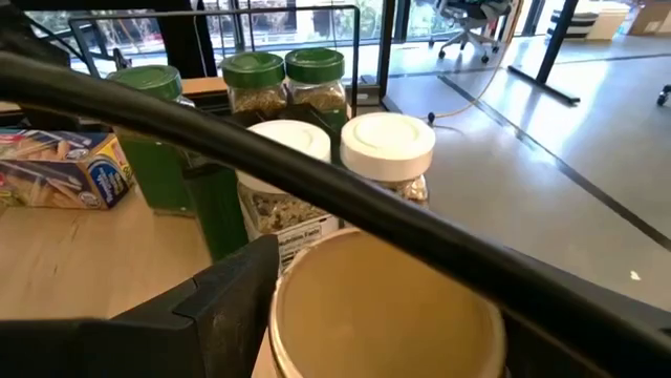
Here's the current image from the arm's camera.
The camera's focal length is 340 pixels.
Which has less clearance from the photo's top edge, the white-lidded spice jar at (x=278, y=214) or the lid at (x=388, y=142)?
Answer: the lid
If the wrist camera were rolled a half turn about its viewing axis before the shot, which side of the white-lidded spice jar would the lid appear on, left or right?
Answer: left
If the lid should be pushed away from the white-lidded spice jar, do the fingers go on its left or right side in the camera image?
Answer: left
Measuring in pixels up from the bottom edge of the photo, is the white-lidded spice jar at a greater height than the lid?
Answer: no
